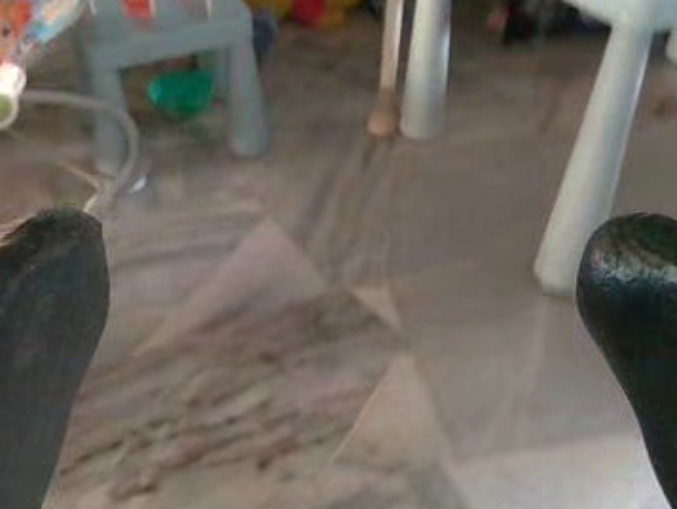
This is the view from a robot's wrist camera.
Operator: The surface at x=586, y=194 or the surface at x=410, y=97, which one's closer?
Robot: the surface at x=586, y=194
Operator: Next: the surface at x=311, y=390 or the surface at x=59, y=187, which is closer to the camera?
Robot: the surface at x=311, y=390
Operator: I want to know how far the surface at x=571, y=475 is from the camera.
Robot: 36.7 inches
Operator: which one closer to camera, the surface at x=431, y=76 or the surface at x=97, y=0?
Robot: the surface at x=97, y=0
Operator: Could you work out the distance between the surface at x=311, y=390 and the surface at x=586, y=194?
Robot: 17.3 inches
